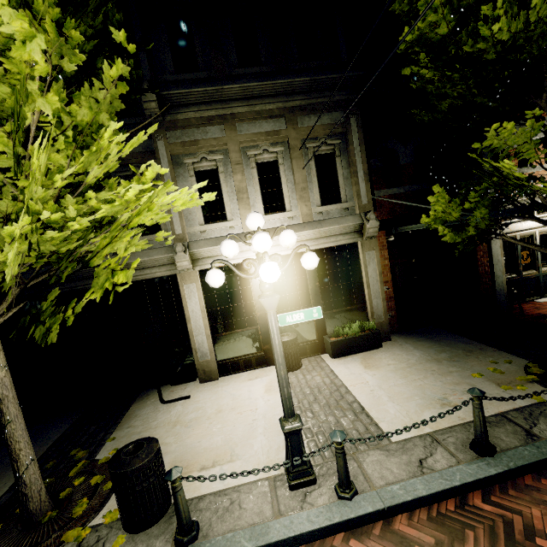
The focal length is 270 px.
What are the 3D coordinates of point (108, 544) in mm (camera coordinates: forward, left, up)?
(3344, 2022, -3318)

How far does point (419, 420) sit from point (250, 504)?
2940 mm

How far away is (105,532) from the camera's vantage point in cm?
351

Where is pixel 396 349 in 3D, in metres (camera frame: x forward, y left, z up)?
(7.32, -3.28, -2.03)

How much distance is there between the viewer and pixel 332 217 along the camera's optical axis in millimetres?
7656

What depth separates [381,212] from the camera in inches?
319

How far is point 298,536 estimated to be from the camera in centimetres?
308

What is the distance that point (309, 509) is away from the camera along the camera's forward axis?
333cm

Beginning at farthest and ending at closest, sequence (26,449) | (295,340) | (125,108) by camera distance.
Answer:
(295,340)
(125,108)
(26,449)

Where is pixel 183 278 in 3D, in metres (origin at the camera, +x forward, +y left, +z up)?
(7.04, 2.32, -0.12)

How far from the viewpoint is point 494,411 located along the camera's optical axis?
4.43 m

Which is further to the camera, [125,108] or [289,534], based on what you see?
[125,108]

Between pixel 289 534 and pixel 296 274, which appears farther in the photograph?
pixel 296 274

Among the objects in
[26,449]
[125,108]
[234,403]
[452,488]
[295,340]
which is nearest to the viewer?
[452,488]

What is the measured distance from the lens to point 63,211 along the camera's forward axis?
2.84 metres

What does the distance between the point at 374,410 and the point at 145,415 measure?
16.2 feet

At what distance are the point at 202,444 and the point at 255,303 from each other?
3.50m

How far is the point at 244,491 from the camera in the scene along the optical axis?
377cm

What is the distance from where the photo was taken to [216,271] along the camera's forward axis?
11.2 feet

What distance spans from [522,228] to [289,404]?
10133 mm

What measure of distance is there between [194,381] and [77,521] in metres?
3.84

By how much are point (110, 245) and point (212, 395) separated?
16.6 ft
